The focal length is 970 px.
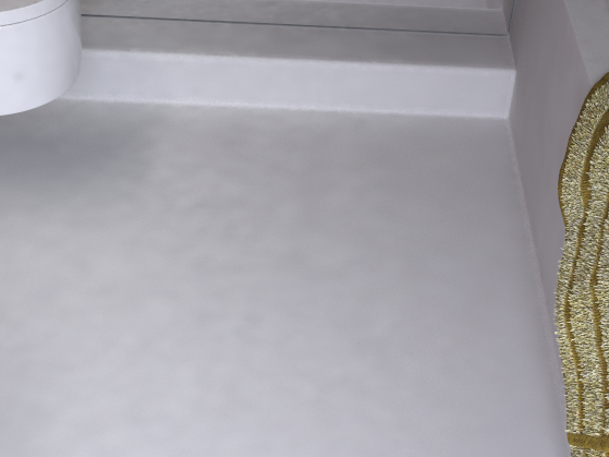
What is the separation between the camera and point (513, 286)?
1.85 metres

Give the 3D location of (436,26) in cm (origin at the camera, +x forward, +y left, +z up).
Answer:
(237, -32, 49)

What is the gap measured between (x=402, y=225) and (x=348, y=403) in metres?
0.50

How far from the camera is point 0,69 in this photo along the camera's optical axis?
5.89 feet

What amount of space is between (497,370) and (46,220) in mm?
952

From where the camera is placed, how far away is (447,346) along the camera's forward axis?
5.64 feet

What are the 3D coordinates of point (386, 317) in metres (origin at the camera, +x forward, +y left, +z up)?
(1.77, -0.15, -0.17)

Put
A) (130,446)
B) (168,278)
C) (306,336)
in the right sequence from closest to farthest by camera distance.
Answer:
(130,446) < (306,336) < (168,278)

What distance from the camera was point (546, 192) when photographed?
1852 millimetres

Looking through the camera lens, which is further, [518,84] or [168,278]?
[518,84]

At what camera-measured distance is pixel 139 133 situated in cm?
225

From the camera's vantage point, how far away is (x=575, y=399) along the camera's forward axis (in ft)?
4.41

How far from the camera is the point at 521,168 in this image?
2.12m

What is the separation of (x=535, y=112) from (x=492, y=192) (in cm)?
20

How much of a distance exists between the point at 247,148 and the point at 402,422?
2.79 feet

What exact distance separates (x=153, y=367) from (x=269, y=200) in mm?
517

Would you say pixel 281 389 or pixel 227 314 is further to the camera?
pixel 227 314

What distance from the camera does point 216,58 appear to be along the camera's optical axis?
227cm

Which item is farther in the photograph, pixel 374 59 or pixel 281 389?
pixel 374 59

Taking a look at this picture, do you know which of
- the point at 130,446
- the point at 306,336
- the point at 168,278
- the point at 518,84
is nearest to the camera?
the point at 130,446

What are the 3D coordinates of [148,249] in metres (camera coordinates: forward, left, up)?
(1.93, 0.30, -0.04)

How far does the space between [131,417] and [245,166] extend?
732mm

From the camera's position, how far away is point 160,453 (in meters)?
1.53
